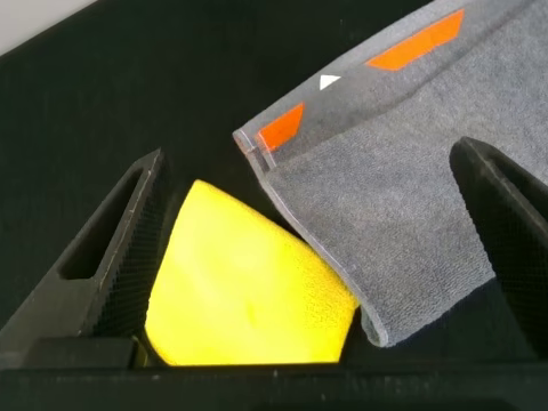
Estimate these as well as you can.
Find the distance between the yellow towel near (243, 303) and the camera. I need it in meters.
Roughly 0.234m.
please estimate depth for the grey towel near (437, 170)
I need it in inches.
That's 11.4in.
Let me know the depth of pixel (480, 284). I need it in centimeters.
27.1cm.
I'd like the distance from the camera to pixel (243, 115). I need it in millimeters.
Looks like 302mm.
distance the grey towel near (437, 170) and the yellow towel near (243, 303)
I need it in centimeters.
Looks like 18.0cm.
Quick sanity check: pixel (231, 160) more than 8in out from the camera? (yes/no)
Yes
